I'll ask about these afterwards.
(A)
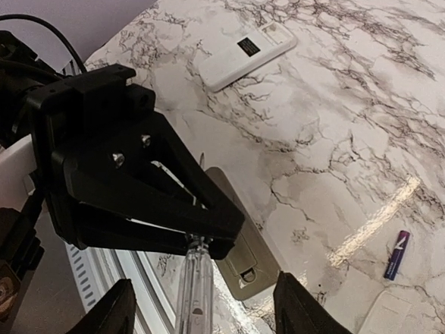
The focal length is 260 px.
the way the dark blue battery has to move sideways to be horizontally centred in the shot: left.
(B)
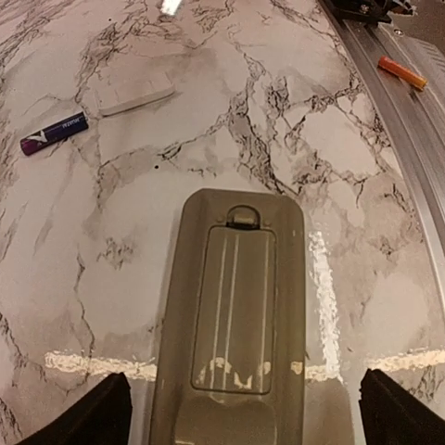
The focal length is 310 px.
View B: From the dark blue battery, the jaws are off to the right as seen in the photo.
